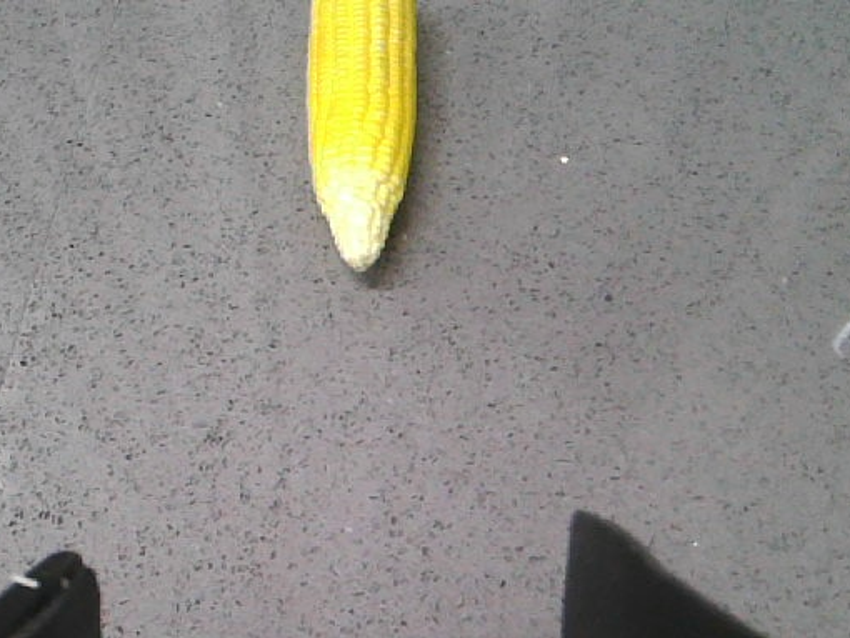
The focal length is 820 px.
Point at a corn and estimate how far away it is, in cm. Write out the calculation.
Location: (362, 40)
Edge pixels: (309, 135), (412, 135)
Size in the image = 412 − 309 = 103 px
Actual size ≈ 4.3 cm
Depth = focal length × actual size ÷ size in the image = 820 × 4.3 ÷ 103 = 34.2 cm
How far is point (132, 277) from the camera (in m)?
0.343
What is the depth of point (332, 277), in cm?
34.3
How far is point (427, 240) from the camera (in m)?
0.353
